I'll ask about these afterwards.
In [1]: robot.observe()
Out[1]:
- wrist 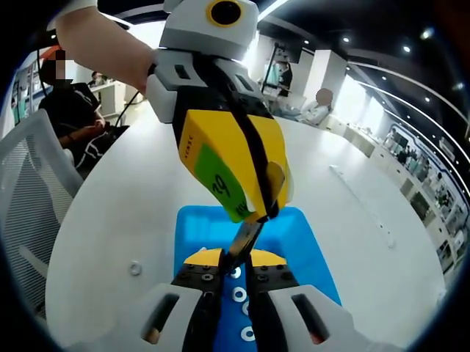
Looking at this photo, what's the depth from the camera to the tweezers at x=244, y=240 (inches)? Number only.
3.0

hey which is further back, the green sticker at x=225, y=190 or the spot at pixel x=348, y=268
spot at pixel x=348, y=268

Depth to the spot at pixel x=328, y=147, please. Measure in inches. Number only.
21.8

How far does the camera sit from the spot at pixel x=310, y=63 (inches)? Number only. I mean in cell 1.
118.4

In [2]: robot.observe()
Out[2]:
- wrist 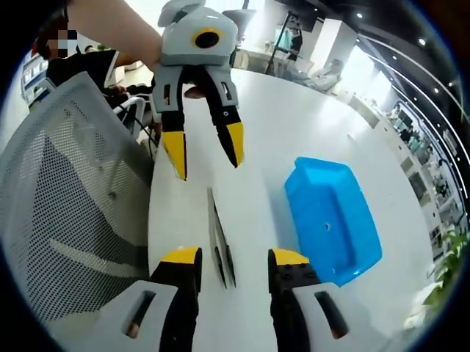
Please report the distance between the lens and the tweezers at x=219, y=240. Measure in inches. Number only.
6.3

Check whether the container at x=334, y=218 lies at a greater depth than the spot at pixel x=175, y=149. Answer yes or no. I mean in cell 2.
Yes.

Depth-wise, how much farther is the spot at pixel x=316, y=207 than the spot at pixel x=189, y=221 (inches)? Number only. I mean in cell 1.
4.5

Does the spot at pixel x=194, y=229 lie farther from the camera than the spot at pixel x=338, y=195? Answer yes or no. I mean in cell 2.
No.

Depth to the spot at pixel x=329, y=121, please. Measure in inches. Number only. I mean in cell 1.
105.9

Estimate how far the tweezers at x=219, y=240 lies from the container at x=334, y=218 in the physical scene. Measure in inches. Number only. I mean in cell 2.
7.0

